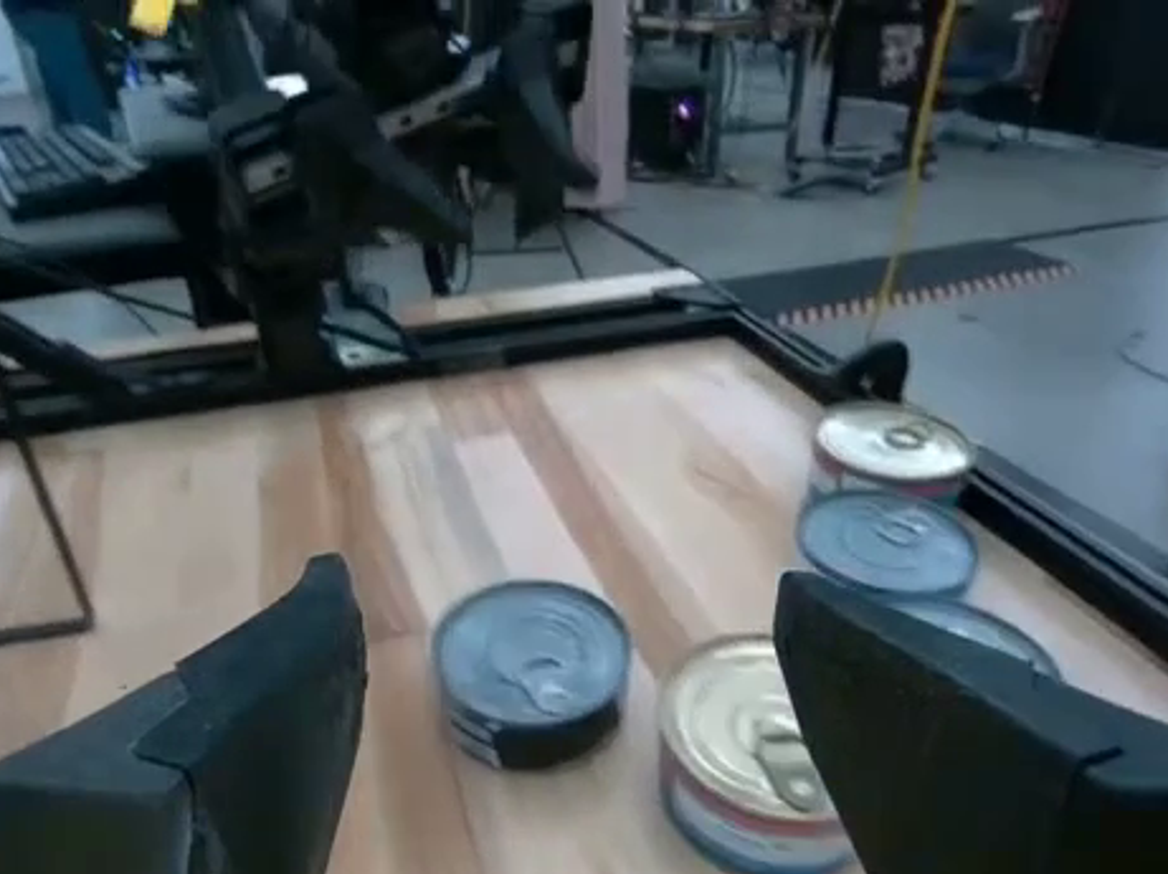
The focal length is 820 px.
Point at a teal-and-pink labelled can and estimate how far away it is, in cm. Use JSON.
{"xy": [888, 447], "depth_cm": 46.7}
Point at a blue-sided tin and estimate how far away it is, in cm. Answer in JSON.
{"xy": [888, 543], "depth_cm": 40.4}
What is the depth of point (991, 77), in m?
5.170
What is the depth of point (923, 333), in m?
2.854
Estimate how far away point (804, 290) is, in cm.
321.7
